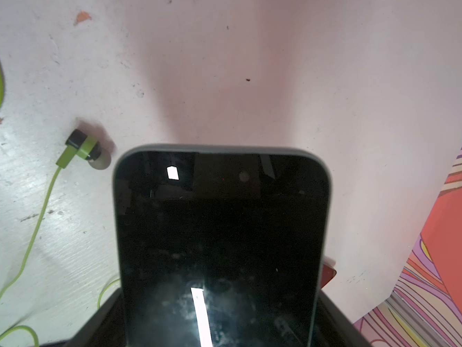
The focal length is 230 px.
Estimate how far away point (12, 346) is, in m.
0.18
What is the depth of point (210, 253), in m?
0.08
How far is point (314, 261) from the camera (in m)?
0.08
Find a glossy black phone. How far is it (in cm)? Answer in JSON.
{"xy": [218, 253], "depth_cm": 8.1}
